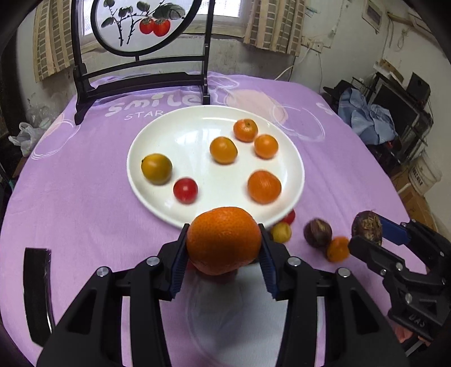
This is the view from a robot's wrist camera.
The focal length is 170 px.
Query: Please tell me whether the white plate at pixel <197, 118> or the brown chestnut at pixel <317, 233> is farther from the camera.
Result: the white plate
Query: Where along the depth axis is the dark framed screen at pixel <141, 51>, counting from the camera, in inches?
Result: 11.0 in
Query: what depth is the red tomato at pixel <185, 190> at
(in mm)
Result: 193 mm
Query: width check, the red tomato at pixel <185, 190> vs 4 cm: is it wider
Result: no
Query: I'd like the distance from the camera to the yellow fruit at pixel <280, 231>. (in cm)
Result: 18.7 cm
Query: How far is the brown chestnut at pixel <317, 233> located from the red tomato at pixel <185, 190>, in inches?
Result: 6.8 in
